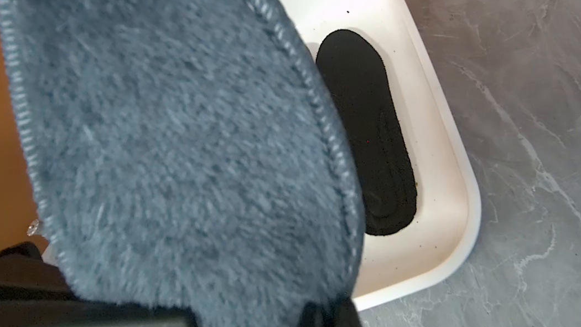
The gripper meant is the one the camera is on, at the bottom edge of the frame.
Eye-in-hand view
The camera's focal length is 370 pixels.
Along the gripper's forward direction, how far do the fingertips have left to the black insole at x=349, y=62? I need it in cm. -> Roughly 33.7 centimeters.
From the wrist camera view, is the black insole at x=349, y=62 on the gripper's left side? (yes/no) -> No.
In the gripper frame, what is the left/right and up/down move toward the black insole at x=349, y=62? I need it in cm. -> Right: 2.0 centimeters; down: 5.6 centimeters.
